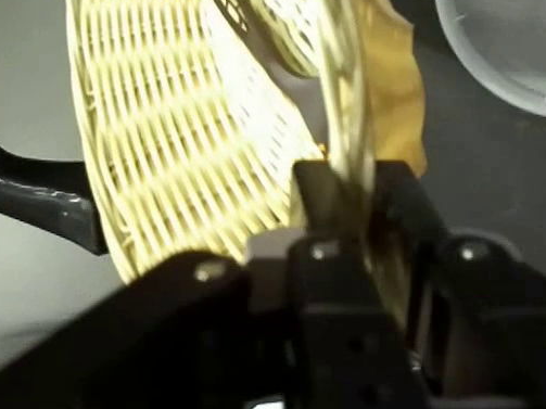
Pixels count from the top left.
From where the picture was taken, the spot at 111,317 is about 0.11 m away.
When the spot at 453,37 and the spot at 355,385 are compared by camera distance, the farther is the spot at 453,37.
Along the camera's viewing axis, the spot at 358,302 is 0.11 m out.
